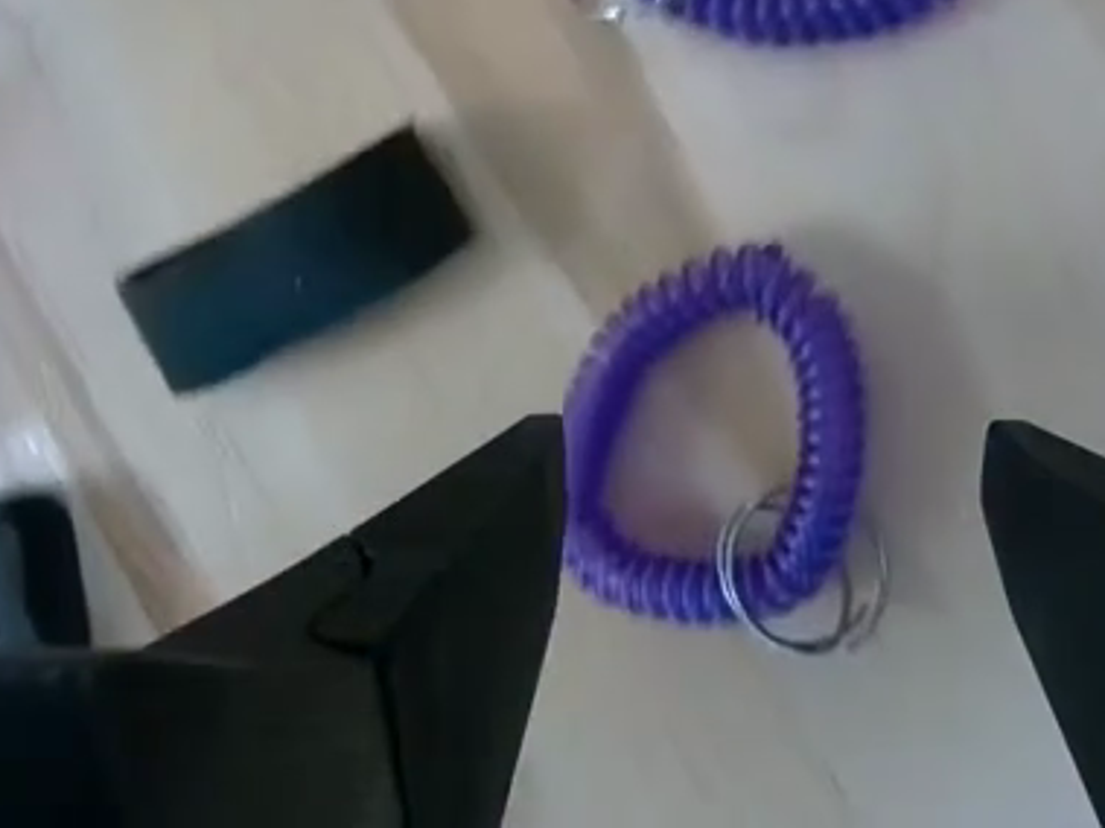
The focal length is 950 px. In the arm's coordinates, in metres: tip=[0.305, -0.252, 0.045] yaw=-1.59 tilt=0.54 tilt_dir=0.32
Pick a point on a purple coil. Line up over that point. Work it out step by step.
Purple coil: at (733, 284)
Going straight down, the gripper lands at: (790, 473)
Error right in the image: about -0.008 m
Error up in the image: about 0.027 m
Image right, in the arm's axes = (cos(yaw), sin(yaw)) = (cos(-1.59), sin(-1.59)) = (-0.019, -1.000)
Image up, in the arm's axes = (-sin(yaw), cos(yaw)) = (1.000, -0.019)
Move = error right * image right + error up * image up = -0.008 * (-0.019, -1.000) + 0.027 * (1.000, -0.019) = (0.027, 0.007) m
Target = tip + move = (0.305, -0.252) + (0.027, 0.007) = (0.332, -0.245) m
Distance to move = sqrt(0.027^2 + 0.007^2) = 0.028 m
Already lined up (within 0.02 m)? 0.028 >= 0.02, so no
